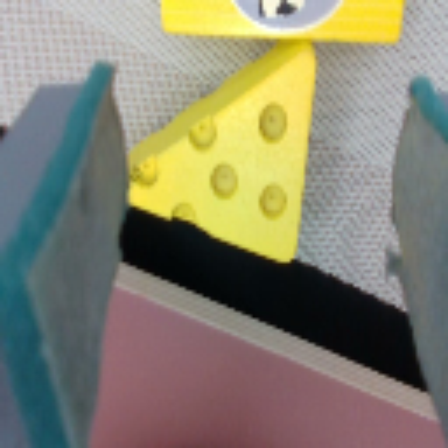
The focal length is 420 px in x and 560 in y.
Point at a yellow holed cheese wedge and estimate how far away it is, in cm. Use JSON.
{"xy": [232, 166], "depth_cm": 13.8}
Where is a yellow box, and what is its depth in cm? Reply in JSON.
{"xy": [344, 22], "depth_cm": 13.9}
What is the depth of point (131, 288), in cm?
14.1
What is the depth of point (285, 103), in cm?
13.5
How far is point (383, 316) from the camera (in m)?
0.18
